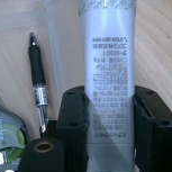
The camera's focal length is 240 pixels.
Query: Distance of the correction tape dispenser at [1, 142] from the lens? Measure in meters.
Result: ~0.190 meters
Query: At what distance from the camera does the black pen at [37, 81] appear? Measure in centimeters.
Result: ~21.4 centimeters
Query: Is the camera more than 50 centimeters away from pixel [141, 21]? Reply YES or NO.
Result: NO
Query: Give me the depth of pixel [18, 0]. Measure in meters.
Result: ~0.253 meters
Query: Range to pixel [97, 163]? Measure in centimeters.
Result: ~9.2 centimeters
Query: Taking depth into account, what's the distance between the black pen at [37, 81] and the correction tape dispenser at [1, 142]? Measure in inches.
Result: ~2.3 inches
